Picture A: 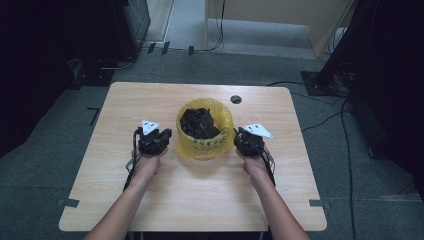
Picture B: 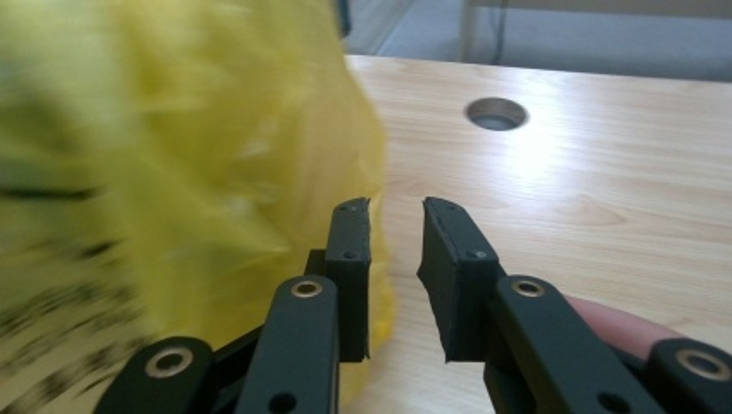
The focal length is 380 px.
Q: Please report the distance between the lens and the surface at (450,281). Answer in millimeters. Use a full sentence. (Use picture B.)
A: The estimated depth of the surface at (450,281) from the camera is 79 millimetres.
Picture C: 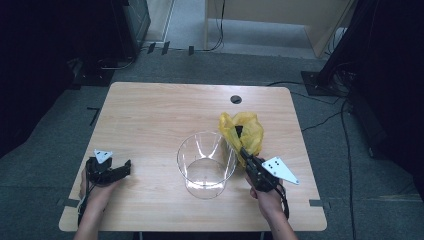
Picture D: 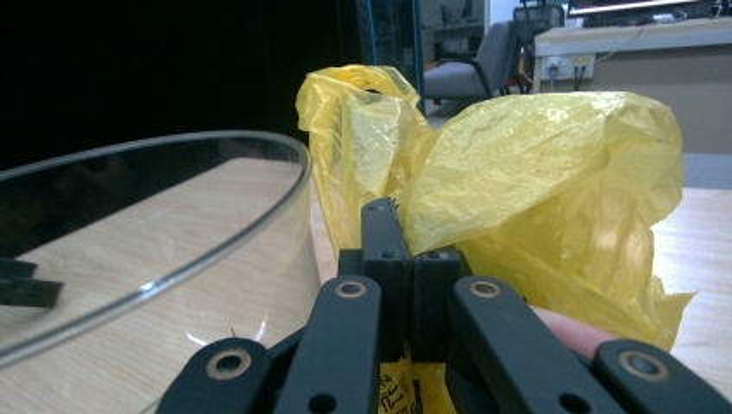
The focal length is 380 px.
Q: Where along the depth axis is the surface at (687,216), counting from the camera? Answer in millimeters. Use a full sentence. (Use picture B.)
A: The distance from the camera to the surface at (687,216) is 223 millimetres.
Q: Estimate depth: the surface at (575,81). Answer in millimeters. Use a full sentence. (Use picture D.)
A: The depth of the surface at (575,81) is 1359 millimetres.
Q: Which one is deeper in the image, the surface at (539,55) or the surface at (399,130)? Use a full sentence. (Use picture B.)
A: Comparing the surface at (399,130) with the surface at (539,55), the object at greater depth is the surface at (539,55).
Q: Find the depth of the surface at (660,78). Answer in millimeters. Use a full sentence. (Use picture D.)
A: The distance between the lens and the surface at (660,78) is 1252 millimetres.
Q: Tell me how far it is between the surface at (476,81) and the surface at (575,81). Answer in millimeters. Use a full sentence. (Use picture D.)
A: The distance of the surface at (476,81) from the surface at (575,81) is about 1863 millimetres.
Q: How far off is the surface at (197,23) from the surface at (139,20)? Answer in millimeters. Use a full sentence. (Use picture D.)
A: The Euclidean distance from the surface at (139,20) to the surface at (197,23) measures 204 millimetres.
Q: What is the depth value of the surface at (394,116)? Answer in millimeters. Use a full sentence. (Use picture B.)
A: The distance from the camera to the surface at (394,116) is 316 millimetres.
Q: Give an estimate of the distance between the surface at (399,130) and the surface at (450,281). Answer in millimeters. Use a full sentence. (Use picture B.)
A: The direct distance between the surface at (399,130) and the surface at (450,281) works out to 237 millimetres.
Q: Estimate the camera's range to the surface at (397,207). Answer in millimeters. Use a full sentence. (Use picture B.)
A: Looking through the camera, the surface at (397,207) is about 245 millimetres away.
